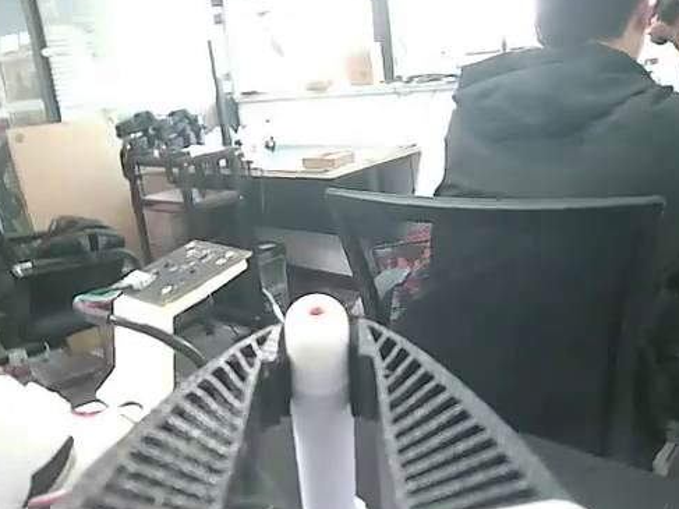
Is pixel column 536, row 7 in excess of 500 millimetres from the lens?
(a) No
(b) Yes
b
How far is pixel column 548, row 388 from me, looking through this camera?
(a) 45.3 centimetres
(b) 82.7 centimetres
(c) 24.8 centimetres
b
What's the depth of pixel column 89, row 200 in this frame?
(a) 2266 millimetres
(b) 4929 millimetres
a
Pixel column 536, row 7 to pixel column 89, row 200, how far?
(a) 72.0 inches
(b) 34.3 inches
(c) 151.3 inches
a
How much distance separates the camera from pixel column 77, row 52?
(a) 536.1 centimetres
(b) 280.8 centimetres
b
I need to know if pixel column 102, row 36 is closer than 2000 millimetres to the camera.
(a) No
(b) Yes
a
